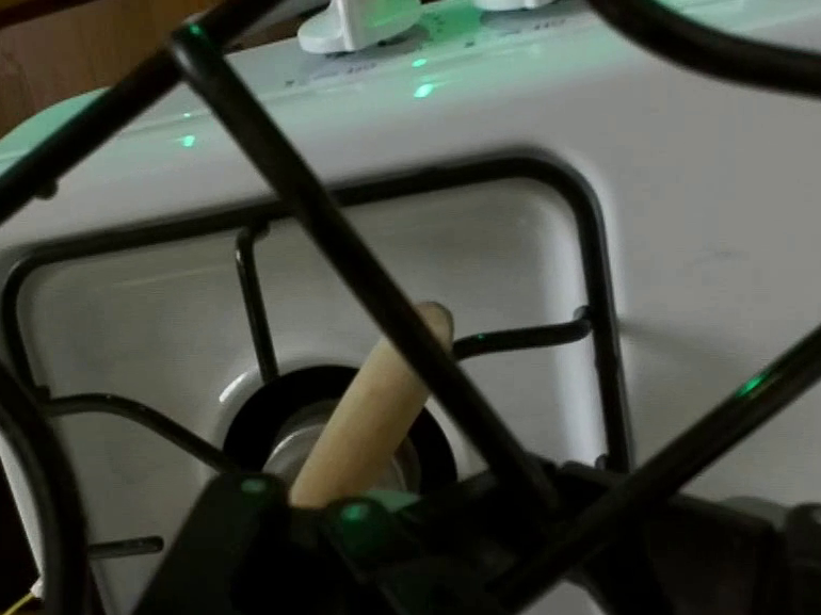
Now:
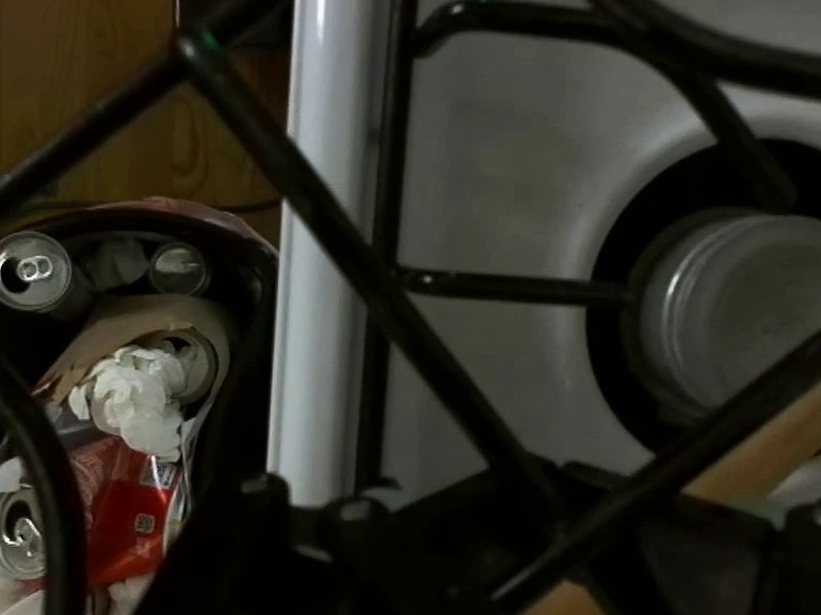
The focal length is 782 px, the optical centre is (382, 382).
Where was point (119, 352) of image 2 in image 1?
hidden
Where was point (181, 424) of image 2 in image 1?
hidden
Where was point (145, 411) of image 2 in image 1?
hidden
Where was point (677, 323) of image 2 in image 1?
hidden
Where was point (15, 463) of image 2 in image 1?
hidden
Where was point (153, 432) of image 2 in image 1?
hidden
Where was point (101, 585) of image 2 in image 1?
out of view
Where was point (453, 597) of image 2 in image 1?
on the gripper
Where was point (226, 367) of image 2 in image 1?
hidden
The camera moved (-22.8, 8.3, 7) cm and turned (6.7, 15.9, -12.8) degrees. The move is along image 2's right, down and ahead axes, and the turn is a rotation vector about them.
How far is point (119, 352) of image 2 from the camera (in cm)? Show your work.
Match in image 1: hidden, so can't triangulate
Depth by eye ≈ 45.6 cm
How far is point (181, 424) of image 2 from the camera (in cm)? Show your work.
Match in image 1: hidden, so can't triangulate
Depth by eye ≈ 47.3 cm
